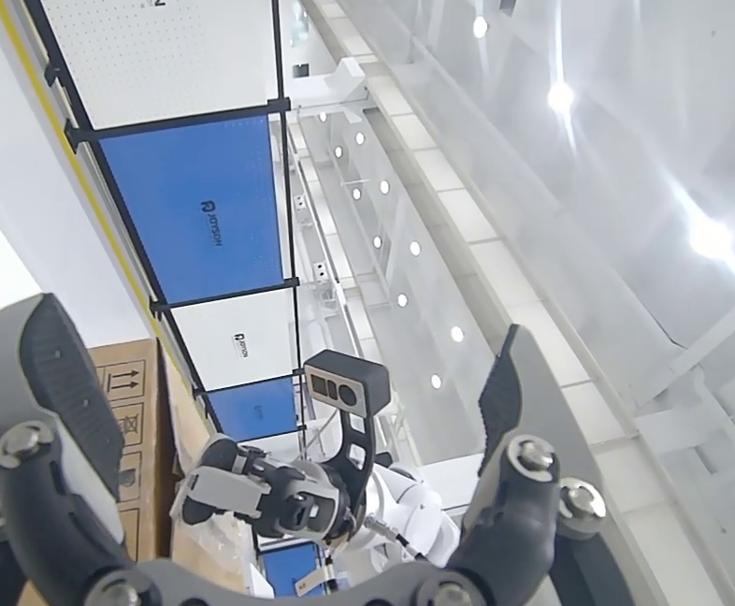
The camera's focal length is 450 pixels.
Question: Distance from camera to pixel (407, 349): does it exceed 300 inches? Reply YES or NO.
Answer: YES.

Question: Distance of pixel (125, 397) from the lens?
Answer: 0.306 metres.

